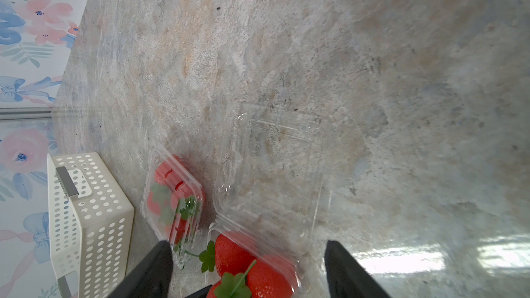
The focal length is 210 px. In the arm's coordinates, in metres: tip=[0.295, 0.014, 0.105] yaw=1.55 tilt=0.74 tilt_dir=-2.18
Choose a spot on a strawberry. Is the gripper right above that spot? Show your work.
Strawberry: at (268, 284)
Going straight down, the gripper lands at: (326, 189)
Gap right in the image ≈ -0.034 m
Gap up in the image ≈ -0.075 m
Image right, in the arm's axes = (cos(yaw), sin(yaw)) = (cos(1.55), sin(1.55)) = (0.021, 1.000)
Image up, in the arm's axes = (-sin(yaw), cos(yaw)) = (-1.000, 0.021)
Move = gap right * image right + gap up * image up = -0.034 * (0.021, 1.000) + (-0.075) * (-1.000, 0.021) = (0.074, -0.036) m
New position = tip + move = (0.295, 0.014) + (0.074, -0.036) = (0.369, -0.022) m
Distance to move = sqrt(0.074^2 + (-0.036)^2) = 0.082 m
Lined up (within 0.02 m)? 0.082 >= 0.02, so no
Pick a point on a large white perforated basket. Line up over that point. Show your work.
Large white perforated basket: at (92, 216)
Going straight down, the gripper lands at: (326, 189)
Gap right in the image ≈ -0.349 m
Gap up in the image ≈ -0.100 m
Image right, in the arm's axes = (cos(yaw), sin(yaw)) = (cos(1.55), sin(1.55)) = (0.021, 1.000)
Image up, in the arm's axes = (-sin(yaw), cos(yaw)) = (-1.000, 0.021)
Move = gap right * image right + gap up * image up = -0.349 * (0.021, 1.000) + (-0.100) * (-1.000, 0.021) = (0.093, -0.351) m
New position = tip + move = (0.295, 0.014) + (0.093, -0.351) = (0.388, -0.337) m
Distance to move = sqrt(0.093^2 + (-0.351)^2) = 0.363 m
Already lined up (within 0.02 m)? 0.363 >= 0.02, so no
